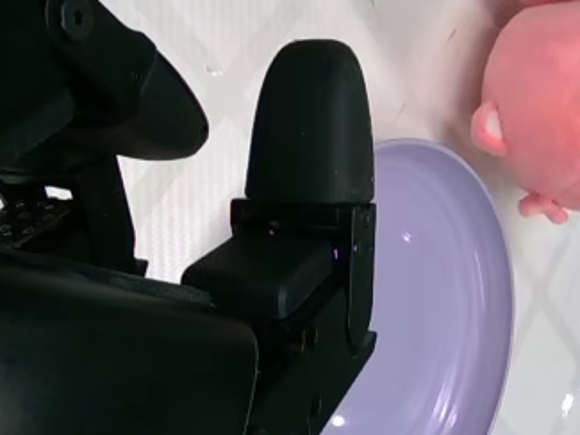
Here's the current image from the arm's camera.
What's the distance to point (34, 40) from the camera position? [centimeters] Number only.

8.6

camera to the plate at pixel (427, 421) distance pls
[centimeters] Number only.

40.8

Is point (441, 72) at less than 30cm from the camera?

no

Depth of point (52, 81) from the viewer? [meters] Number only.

0.090

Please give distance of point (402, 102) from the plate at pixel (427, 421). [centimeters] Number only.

18.1

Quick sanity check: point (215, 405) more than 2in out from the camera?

yes

